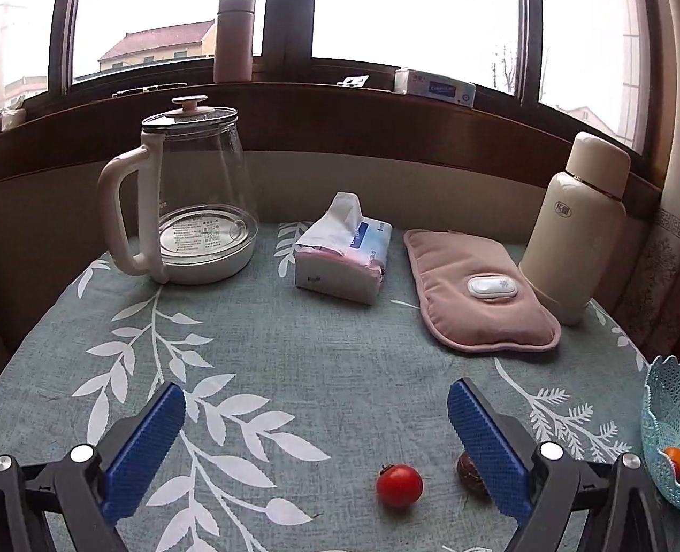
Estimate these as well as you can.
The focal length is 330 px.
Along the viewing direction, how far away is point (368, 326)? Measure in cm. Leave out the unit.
31.9
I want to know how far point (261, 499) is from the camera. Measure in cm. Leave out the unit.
16.8
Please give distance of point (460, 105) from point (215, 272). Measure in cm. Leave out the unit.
47.4
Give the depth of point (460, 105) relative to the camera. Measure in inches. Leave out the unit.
19.1
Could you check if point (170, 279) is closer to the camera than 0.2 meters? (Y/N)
N
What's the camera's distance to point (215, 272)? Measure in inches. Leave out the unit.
13.9
